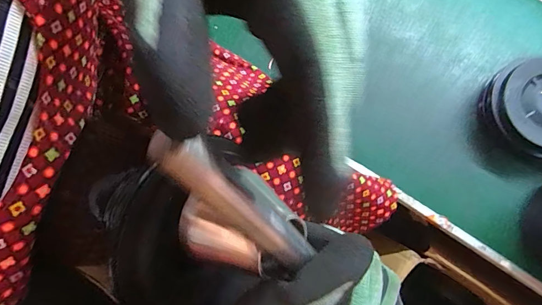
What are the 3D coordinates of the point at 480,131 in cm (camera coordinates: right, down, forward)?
(26.6, -2.6, 43.6)

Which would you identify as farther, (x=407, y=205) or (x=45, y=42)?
(x=407, y=205)

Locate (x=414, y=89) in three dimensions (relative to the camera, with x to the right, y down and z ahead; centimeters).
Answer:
(18.7, -8.2, 45.3)

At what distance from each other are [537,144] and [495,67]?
120mm

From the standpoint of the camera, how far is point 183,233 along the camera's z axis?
8.58 inches

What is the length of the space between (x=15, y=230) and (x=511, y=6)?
58.6 centimetres

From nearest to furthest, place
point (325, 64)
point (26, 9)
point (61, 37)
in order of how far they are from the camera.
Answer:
point (325, 64) < point (26, 9) < point (61, 37)

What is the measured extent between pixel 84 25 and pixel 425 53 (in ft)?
1.29

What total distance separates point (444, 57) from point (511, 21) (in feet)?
0.35

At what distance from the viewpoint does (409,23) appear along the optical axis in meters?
0.47

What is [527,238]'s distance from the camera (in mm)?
401

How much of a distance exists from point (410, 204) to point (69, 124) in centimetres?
36.1

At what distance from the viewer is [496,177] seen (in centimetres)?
42.1

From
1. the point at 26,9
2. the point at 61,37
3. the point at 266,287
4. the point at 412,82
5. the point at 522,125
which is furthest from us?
the point at 412,82

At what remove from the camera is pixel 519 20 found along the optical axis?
45.6 cm

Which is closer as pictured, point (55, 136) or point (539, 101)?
point (55, 136)

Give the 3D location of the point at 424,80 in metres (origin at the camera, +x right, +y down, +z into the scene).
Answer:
(0.201, -0.094, 0.454)

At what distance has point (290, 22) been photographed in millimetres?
108

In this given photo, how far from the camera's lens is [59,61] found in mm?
237

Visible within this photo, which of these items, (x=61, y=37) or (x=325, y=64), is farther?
(x=61, y=37)

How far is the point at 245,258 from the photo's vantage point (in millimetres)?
198

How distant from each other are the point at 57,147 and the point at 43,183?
24mm

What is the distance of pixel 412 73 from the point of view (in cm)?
45.6
